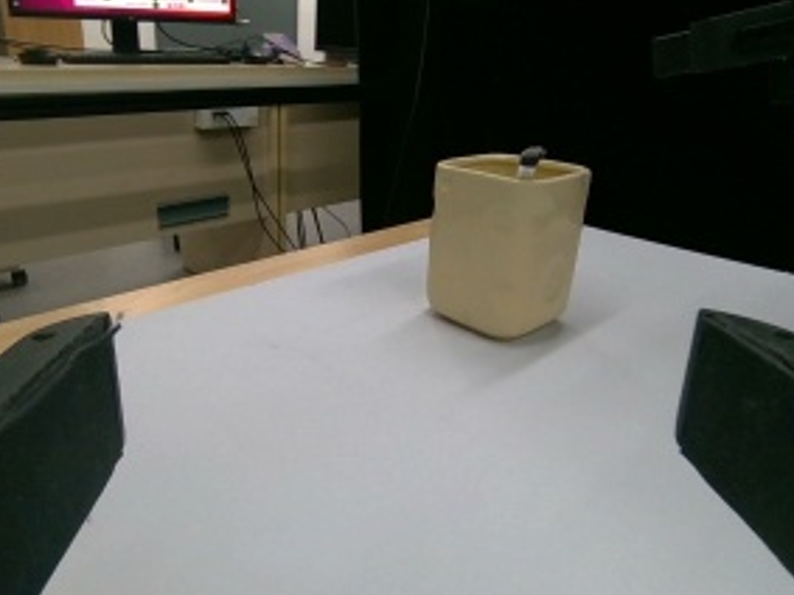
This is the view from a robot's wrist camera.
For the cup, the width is 10.0 centimeters.
